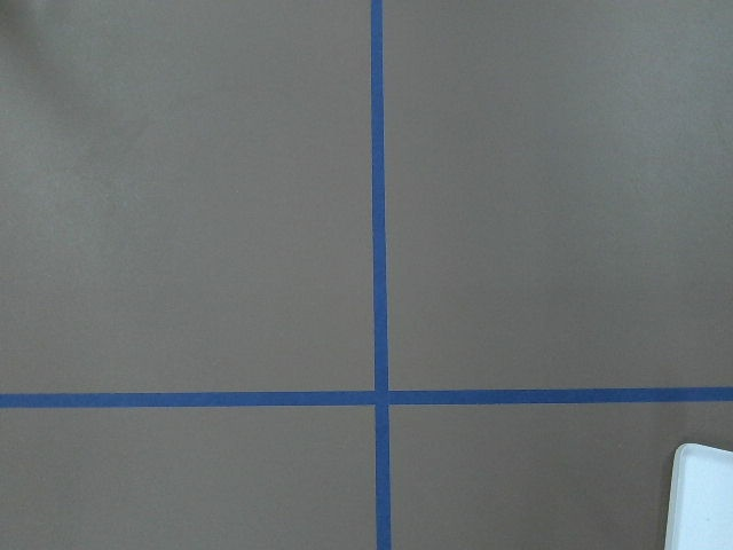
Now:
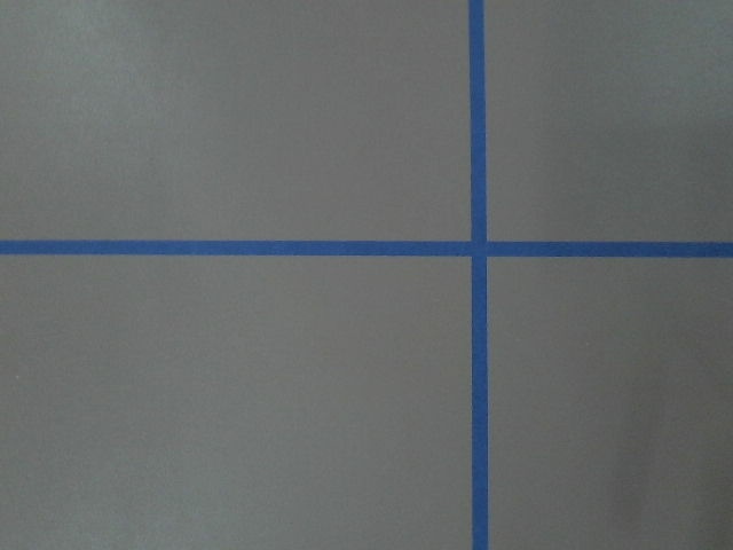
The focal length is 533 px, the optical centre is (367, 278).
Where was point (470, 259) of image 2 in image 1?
[373, 407]
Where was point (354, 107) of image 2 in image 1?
[273, 272]
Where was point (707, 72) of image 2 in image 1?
[570, 242]
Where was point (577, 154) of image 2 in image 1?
[465, 312]
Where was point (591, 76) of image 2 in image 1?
[474, 246]
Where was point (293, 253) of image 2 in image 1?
[214, 404]
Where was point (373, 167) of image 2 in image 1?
[288, 325]
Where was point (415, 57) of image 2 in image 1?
[325, 231]
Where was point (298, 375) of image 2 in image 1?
[214, 522]
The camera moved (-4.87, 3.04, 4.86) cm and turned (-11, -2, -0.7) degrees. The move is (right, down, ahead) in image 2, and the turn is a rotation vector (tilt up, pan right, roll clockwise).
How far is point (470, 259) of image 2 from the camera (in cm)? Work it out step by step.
Match in image 1: (373, 407)
Lens distortion: small
With the camera's turn undone = (373, 407) rotated by (11, 2, 0.7) degrees = (390, 302)
Parallax in x = 390 - 470 = -80 px
Pixels from centre = 390 - 367 = 23 px
Depth = (focal length * move right - pixels from centre * move ahead) / parallax = (533 * (-4.87) - 23 * 4.86) / (-80) = (-2595.71 - 111.78) / (-80) = -2707.49 / (-80) = 33.8 cm
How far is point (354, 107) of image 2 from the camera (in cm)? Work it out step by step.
Match in image 1: (273, 272)
Lens distortion: small
With the camera's turn undone = (273, 272) rotated by (11, 2, 0.7) degrees = (291, 167)
Parallax in x = 291 - 354 = -63 px
Pixels from centre = 291 - 367 = -76 px
Depth = (focal length * move right - pixels from centre * move ahead) / parallax = (533 * (-4.87) - (-76) * 4.86) / (-63) = (-2595.71 - (-369.36)) / (-63) = -2226.35 / (-63) = 35.3 cm
